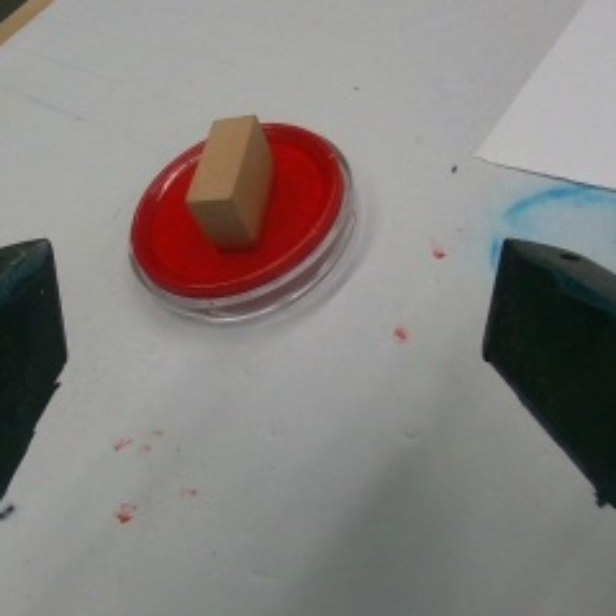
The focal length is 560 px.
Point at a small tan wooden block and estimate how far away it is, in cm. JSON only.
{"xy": [232, 178], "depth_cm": 16.1}
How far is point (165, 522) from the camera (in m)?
0.149
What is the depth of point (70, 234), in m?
0.235
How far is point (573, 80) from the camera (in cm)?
18.5
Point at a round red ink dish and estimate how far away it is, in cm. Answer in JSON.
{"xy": [216, 286], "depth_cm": 17.1}
